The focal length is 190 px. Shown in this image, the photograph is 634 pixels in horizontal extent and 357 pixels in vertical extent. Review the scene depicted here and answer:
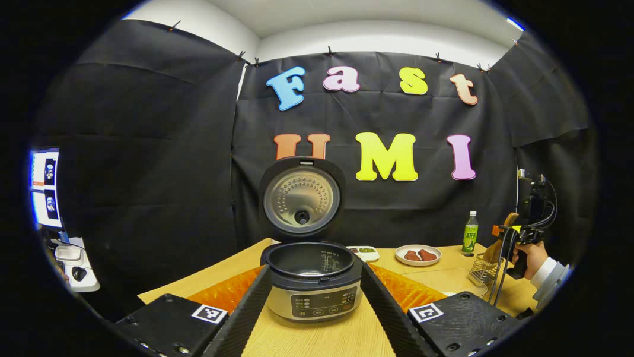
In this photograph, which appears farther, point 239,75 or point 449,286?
point 239,75

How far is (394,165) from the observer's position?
2.925ft

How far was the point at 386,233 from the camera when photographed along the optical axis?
871 millimetres

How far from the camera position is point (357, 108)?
94.5cm

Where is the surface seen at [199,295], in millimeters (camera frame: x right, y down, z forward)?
(-74, 81, 78)

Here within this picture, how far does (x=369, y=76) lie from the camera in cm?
94.3

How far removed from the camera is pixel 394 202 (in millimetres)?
877

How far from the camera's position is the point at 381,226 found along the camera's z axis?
2.879ft

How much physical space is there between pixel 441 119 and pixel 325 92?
67.6 cm

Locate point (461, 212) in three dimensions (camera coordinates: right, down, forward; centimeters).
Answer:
(76.7, 20.0, 77.7)

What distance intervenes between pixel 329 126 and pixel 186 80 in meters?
0.83

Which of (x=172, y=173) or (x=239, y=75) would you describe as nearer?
(x=172, y=173)

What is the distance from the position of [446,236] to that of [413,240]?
0.20 m

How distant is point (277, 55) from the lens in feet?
3.52

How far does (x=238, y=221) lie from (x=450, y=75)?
1.66m

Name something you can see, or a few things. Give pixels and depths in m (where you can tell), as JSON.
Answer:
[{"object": "desk", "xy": [322, 350]}, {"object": "rice cooker", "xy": [311, 281], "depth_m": 0.277}]

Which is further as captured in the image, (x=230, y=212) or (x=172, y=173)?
(x=230, y=212)

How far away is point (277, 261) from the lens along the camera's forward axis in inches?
15.50
